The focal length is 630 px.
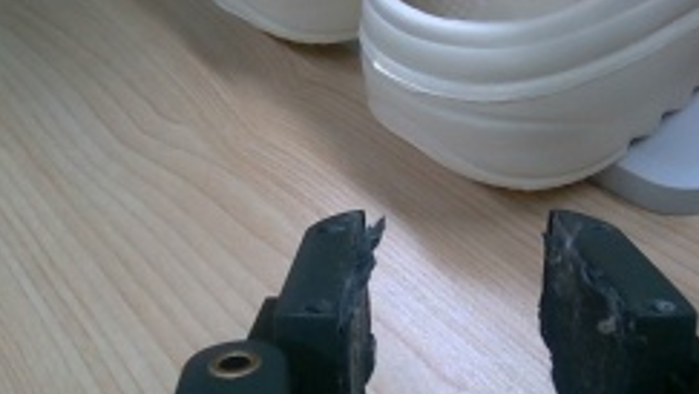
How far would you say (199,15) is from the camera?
30.2cm

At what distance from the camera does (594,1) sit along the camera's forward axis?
0.481 feet

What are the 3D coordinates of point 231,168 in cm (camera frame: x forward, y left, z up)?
(23.4, 4.2, 1.0)

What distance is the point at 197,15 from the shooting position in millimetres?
302

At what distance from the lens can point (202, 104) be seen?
0.853 ft

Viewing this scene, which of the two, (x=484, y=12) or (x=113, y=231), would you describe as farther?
(x=113, y=231)

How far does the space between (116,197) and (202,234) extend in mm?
43

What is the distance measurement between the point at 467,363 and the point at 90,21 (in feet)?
0.832

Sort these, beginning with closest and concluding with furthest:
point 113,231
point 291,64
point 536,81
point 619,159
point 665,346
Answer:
point 665,346, point 536,81, point 619,159, point 113,231, point 291,64

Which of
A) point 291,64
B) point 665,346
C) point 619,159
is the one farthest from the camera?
point 291,64

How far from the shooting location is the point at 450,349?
0.559 ft

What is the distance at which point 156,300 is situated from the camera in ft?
0.666

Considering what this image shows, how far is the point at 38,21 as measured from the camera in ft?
1.075

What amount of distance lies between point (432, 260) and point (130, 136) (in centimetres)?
13.7

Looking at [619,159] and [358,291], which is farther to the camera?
[619,159]

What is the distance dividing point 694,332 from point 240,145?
0.634 ft

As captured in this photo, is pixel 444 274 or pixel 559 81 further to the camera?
pixel 444 274

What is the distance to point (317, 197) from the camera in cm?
21.6

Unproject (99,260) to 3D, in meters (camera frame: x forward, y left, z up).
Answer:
(0.219, 0.084, -0.022)

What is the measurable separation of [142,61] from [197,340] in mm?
148

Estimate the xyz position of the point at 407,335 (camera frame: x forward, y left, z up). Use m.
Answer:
(0.176, -0.017, -0.039)

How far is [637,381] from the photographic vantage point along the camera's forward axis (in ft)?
0.232
